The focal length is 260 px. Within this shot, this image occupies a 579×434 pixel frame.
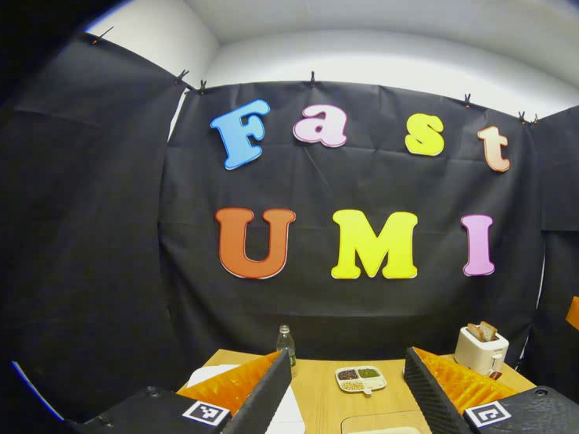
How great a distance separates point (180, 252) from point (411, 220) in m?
0.99

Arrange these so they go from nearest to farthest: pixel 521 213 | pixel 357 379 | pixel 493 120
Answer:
pixel 357 379
pixel 521 213
pixel 493 120

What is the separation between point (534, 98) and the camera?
82.6 centimetres

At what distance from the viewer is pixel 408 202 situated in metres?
0.95

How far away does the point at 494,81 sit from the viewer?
0.97 meters

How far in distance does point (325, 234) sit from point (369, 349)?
59.4cm

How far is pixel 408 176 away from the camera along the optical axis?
0.95 meters

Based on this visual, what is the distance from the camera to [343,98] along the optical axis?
1.04m

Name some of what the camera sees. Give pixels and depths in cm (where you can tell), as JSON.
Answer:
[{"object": "water bottle", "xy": [285, 344]}, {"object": "white toaster", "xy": [480, 348], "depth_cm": 49.0}, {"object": "white rice cooker", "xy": [284, 429]}, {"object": "wooden table", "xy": [327, 407], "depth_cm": 50.6}]

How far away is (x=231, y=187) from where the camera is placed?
41.87 inches

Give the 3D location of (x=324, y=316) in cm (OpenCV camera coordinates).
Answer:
(12.5, 45.1, 92.3)

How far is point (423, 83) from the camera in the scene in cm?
104.4

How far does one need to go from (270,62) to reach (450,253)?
4.983 feet

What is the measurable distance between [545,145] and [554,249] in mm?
614

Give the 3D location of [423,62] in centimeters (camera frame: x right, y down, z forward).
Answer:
(70.3, -112.3, 108.9)

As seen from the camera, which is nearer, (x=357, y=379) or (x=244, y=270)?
(x=357, y=379)

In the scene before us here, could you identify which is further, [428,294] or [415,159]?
[415,159]

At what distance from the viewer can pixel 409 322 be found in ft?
2.81
